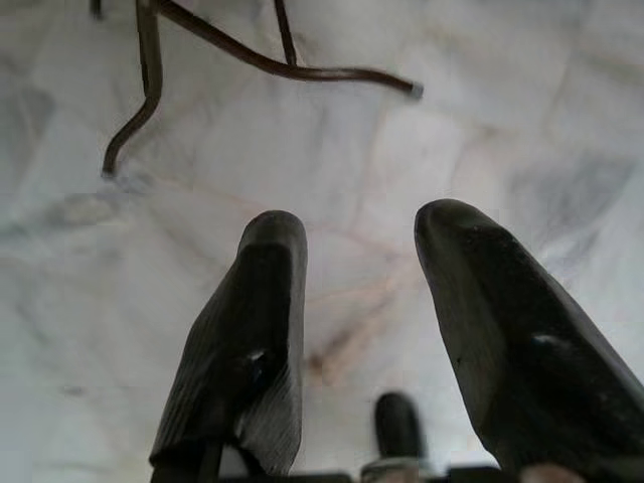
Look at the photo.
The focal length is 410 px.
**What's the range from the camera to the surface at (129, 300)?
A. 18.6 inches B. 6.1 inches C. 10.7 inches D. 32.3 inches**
D. 32.3 inches

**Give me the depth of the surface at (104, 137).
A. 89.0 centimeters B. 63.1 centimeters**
A. 89.0 centimeters

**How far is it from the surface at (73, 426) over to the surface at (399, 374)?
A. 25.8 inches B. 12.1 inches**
A. 25.8 inches

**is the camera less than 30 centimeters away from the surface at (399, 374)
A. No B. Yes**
A. No

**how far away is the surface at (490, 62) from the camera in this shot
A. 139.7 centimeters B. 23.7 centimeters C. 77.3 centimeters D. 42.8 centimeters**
C. 77.3 centimeters

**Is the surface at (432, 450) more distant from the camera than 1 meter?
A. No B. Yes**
A. No

